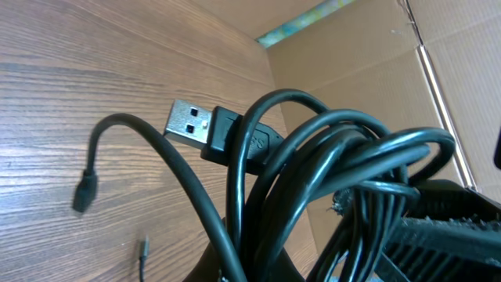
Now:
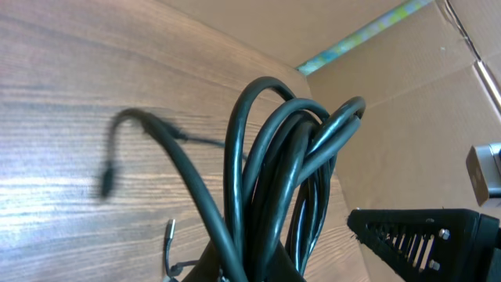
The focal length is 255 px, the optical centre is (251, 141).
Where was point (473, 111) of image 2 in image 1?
[412, 92]
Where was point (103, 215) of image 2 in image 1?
[39, 187]
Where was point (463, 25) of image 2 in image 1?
[411, 10]
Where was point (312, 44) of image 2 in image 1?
[273, 15]
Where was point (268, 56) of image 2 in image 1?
[228, 24]
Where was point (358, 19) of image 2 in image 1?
out of view
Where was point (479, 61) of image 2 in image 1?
[421, 46]
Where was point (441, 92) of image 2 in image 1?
[388, 73]
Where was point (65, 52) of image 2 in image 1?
out of view
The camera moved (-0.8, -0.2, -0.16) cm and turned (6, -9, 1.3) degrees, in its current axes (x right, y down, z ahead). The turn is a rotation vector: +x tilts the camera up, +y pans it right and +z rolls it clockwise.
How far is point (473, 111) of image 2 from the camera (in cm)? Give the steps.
Match in image 1: (412, 92)
Lens distortion: small
Without the rotation = (412, 92) rotated by (-6, 9, -1.3) degrees = (470, 111)
Parallax in x = 470 - 473 = -3 px, too small to triangulate
Depth ~ 61.3 cm
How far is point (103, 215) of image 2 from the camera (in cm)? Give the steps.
Match in image 1: (39, 187)
Lens distortion: small
Without the rotation = (39, 187) rotated by (-6, 9, -1.3) degrees = (97, 213)
Parallax in x = 97 - 103 = -6 px, too small to triangulate
Depth ~ 32.0 cm
